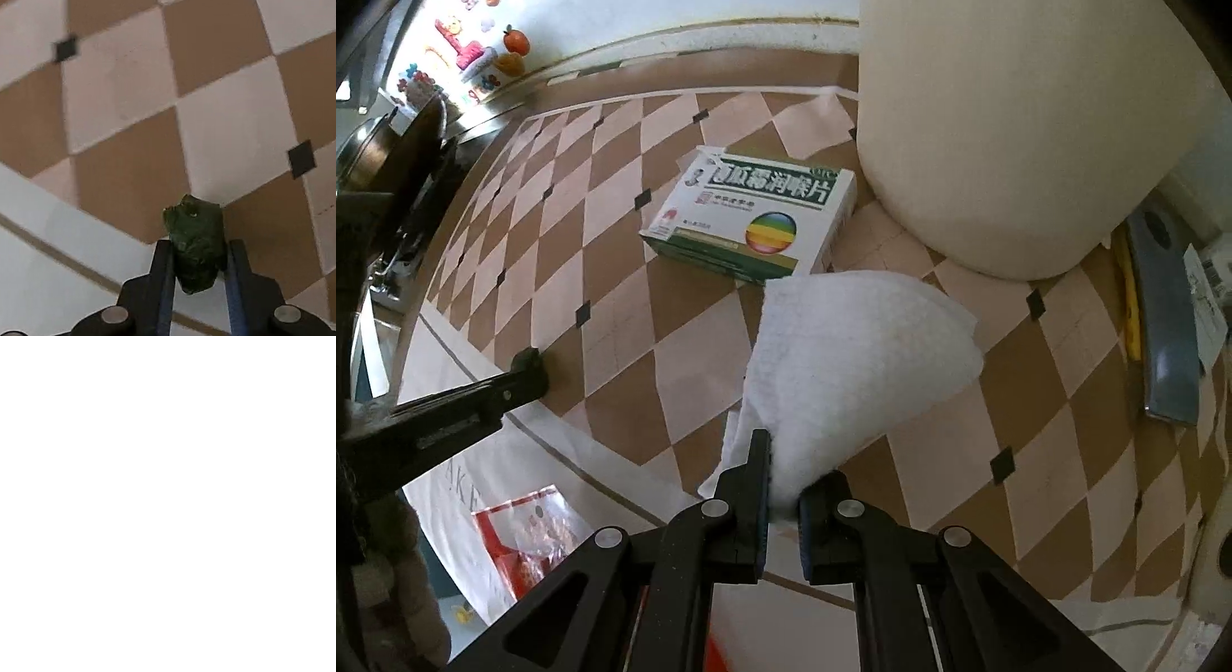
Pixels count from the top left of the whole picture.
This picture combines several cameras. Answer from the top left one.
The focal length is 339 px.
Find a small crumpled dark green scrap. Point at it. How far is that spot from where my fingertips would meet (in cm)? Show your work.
Where the fingertips would meet: pixel (194, 246), depth ≈ 13.1 cm
Small crumpled dark green scrap: pixel (195, 239), depth ≈ 11.8 cm
Forward = object depth - fingertip depth = 11.8 - 13.1 = -1.3 cm
Right of the fingertips ≈ 0.0 cm
Down from the fingertips ≈ -0.6 cm
Straight-line distance = √(forward² + right² + down²) = √((-1.3)² + 0.0² + (-0.6)²) = 1.4 cm
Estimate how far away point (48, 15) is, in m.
0.153
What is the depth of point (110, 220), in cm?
13.7
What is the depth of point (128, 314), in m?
0.075
